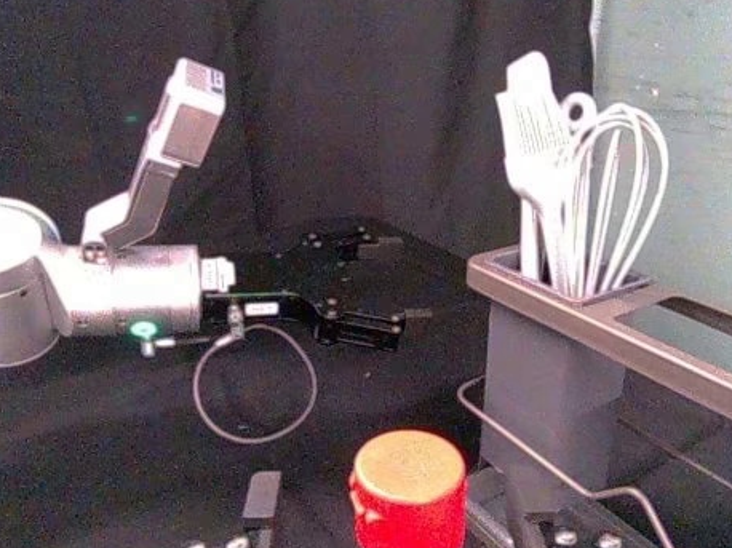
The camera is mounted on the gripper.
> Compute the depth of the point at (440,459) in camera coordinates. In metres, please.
0.165 m
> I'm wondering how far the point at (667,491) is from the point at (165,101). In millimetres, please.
380 mm
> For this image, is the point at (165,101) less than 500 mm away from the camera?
yes
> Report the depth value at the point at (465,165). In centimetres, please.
93.5 cm
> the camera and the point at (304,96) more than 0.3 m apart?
yes
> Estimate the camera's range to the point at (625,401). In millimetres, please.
502 mm
